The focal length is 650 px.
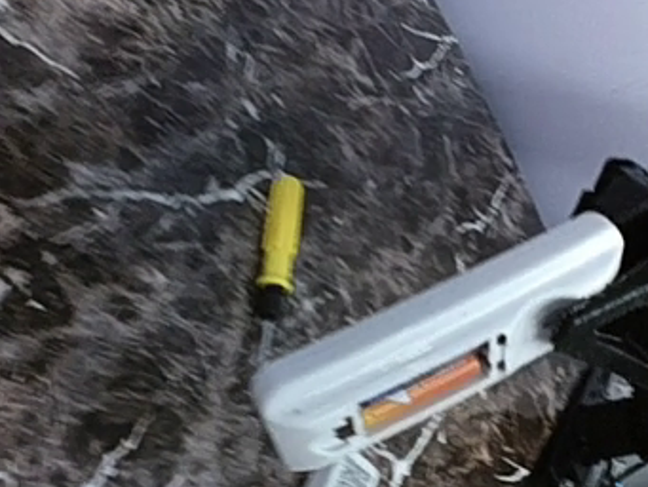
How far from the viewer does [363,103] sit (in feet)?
1.766

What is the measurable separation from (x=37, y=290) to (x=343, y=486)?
200 mm

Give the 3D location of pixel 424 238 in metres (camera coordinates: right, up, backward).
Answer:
(0.084, 0.004, -0.540)

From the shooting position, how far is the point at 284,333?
1.288 feet

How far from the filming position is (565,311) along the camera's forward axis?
0.672ft

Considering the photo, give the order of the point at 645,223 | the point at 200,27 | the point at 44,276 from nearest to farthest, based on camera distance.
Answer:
the point at 645,223
the point at 44,276
the point at 200,27

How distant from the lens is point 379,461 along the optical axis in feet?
1.372

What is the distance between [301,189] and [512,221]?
33.5 centimetres

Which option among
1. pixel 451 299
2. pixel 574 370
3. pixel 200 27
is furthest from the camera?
pixel 574 370

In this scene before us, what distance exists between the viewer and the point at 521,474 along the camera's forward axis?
541 millimetres

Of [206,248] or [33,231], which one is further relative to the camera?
[206,248]

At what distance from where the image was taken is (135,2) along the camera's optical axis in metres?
0.385

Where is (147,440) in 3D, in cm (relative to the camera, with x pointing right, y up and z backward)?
(-8.7, -9.7, -30.4)

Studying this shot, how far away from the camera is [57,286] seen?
29.5 centimetres

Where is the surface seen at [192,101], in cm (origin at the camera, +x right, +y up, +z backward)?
(-8.2, 8.9, -39.8)

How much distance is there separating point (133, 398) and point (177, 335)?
0.045m

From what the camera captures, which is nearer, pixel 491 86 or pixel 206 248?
pixel 206 248

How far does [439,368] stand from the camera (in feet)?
0.643

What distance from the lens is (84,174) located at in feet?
1.064

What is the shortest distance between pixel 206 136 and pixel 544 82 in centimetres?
51.9

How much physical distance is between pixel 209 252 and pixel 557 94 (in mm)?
556

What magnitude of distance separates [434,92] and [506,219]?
0.153 meters

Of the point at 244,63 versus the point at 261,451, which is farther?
the point at 244,63
